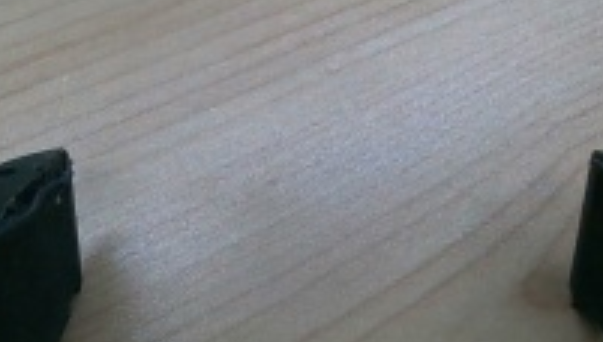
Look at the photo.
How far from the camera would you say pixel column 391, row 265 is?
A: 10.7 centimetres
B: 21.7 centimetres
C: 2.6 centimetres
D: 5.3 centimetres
A

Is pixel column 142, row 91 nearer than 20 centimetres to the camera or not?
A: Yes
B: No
A

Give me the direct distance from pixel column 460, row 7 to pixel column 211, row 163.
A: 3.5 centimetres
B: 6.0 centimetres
B

